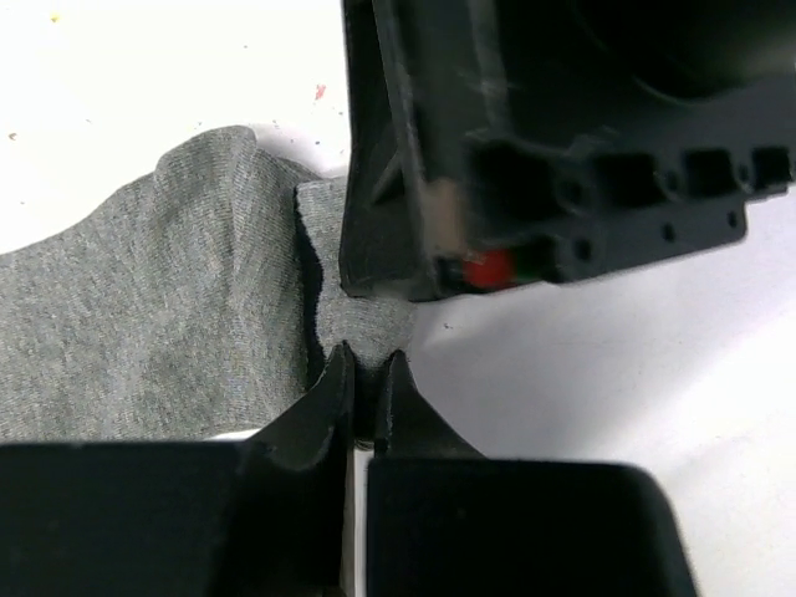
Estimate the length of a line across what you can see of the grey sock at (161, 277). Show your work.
True size ≈ 9.1 cm
Endpoints: (120, 189), (235, 430)
Size in the image = sqrt((235 - 120)^2 + (430 - 189)^2) = 267 px
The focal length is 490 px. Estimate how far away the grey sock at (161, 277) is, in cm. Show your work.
Distance from the camera = focal length * true size / size in the image = 490 * 9.1 / 267 = 16.7 cm
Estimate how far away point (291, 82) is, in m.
0.172
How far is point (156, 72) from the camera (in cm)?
16.8
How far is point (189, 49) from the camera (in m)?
0.169
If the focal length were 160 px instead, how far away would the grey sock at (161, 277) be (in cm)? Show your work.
Distance from the camera = focal length * true size / size in the image = 160 * 9.1 / 267 = 5.5 cm
